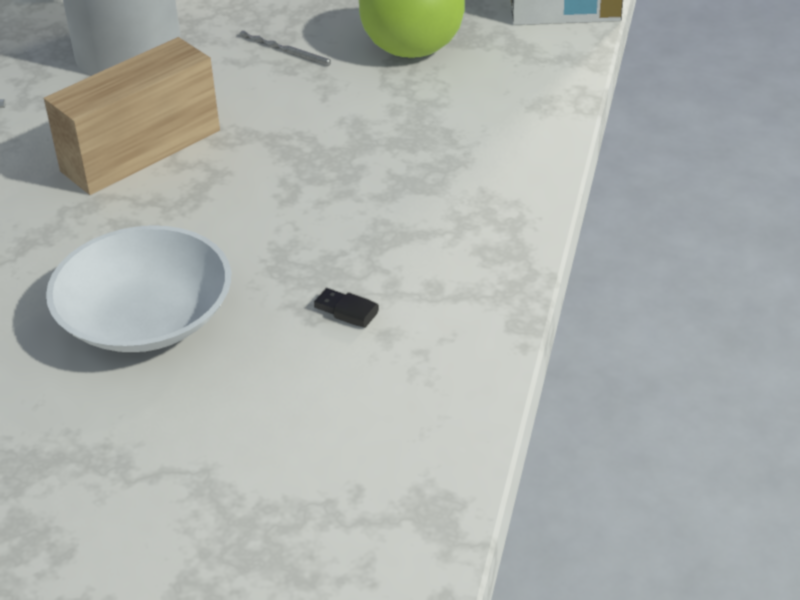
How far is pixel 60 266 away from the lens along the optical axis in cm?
70.7

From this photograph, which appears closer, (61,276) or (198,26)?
(61,276)

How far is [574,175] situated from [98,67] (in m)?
0.295

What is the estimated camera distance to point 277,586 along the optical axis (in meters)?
0.586

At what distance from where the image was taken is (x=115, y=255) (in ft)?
2.380

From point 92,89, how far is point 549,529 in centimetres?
81.3

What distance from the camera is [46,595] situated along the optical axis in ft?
1.922

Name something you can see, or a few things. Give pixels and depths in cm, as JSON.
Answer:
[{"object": "bowl", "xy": [139, 288], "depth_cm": 72.1}]

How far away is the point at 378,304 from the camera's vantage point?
2.312 feet

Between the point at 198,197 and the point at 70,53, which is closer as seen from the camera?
the point at 198,197

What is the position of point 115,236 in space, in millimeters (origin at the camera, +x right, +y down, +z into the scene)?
(-142, -32, 725)

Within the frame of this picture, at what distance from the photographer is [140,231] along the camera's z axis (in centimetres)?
72.7

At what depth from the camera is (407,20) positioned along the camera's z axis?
0.843m

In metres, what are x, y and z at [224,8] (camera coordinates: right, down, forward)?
(-0.112, -0.187, 0.931)

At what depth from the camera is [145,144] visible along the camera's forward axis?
0.795 m

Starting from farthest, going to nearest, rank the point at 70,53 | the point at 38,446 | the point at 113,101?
the point at 70,53, the point at 113,101, the point at 38,446

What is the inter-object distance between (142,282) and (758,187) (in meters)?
1.279

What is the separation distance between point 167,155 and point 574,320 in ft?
3.054
